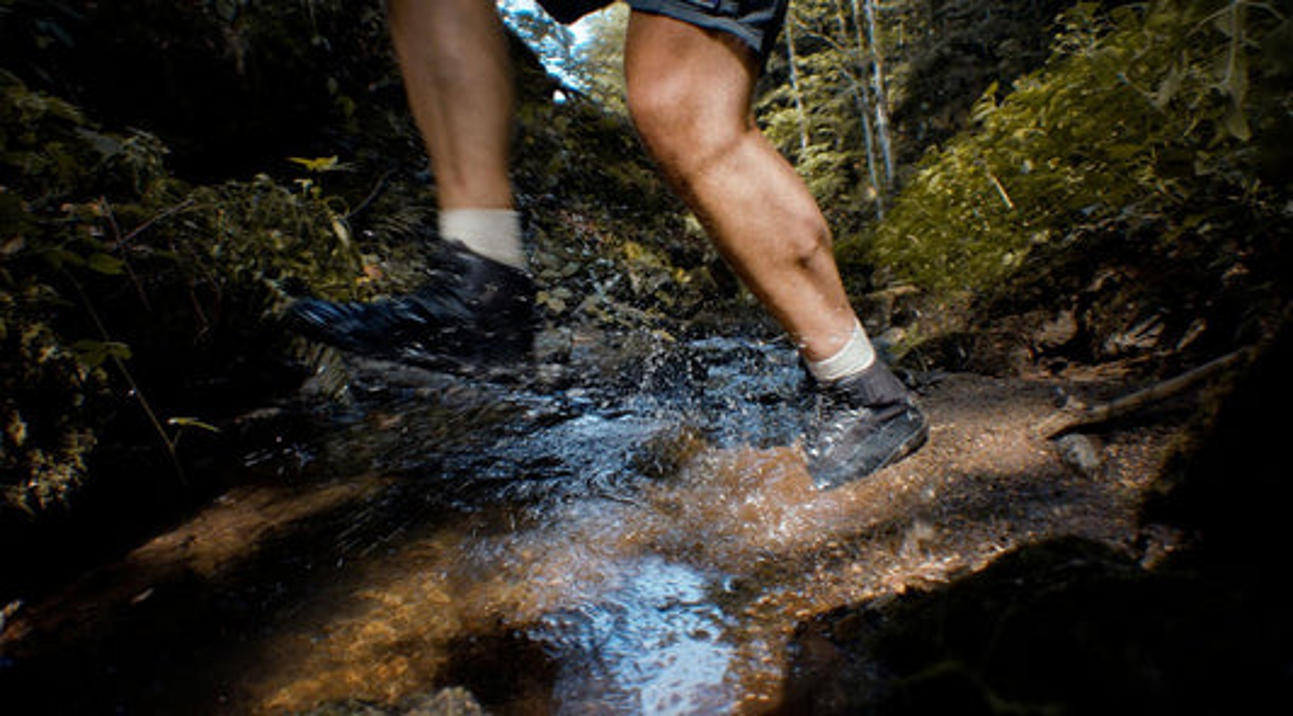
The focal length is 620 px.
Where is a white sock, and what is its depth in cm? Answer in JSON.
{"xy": [486, 234], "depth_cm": 72.4}
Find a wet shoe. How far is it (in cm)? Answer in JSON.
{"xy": [435, 316], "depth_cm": 76.3}
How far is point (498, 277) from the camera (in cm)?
74.5
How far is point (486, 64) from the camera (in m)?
0.69
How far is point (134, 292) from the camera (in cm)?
64.0
